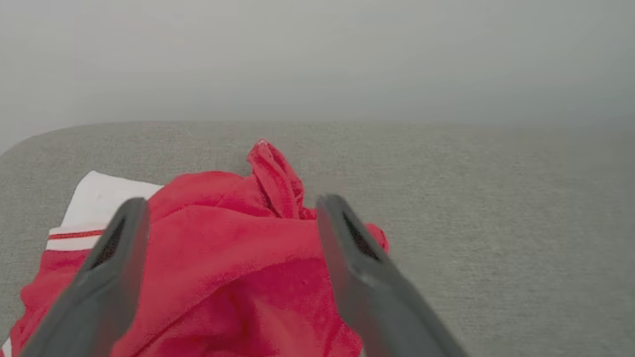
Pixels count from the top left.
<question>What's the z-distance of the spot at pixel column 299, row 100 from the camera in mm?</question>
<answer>About 539 millimeters.</answer>
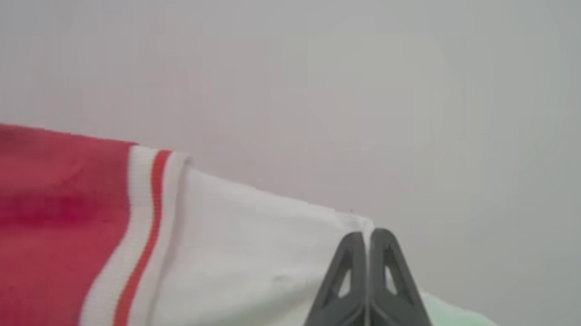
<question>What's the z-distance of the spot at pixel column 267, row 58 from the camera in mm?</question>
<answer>About 253 millimeters.</answer>
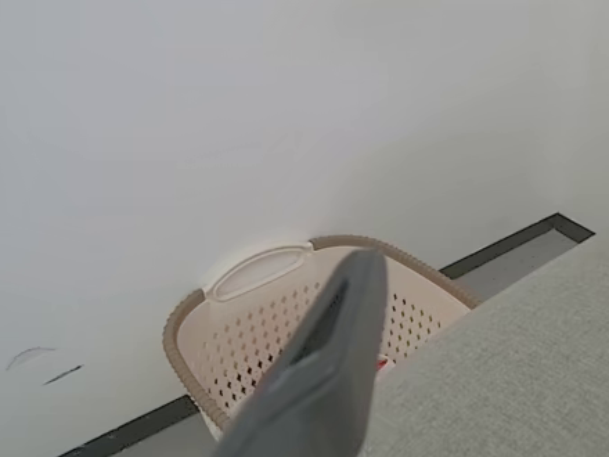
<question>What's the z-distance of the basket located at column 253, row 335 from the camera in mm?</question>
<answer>About 803 millimeters.</answer>
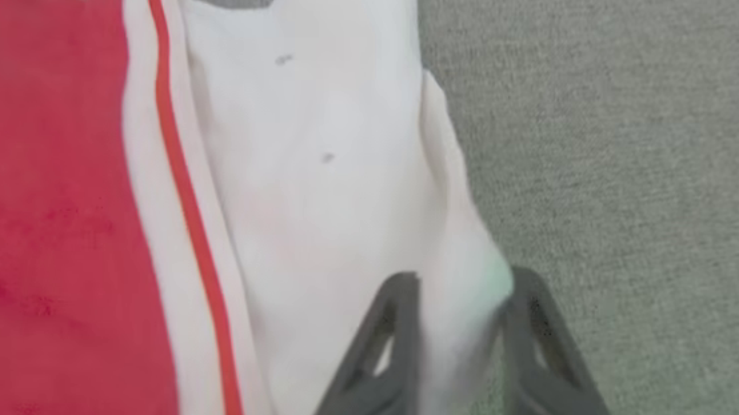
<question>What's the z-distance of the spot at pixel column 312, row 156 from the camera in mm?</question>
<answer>About 154 millimeters.</answer>
